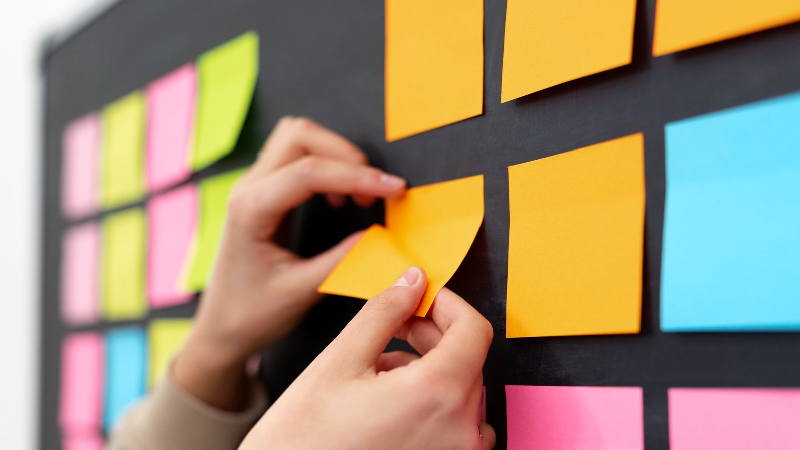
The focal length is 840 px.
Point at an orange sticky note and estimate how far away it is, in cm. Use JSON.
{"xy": [576, 242], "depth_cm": 33.3}
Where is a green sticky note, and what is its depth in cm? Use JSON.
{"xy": [223, 97], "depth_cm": 52.0}
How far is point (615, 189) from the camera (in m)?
0.324
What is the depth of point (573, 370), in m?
0.336
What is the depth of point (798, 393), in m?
0.282
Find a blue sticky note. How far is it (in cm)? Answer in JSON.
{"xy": [766, 213], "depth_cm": 28.7}
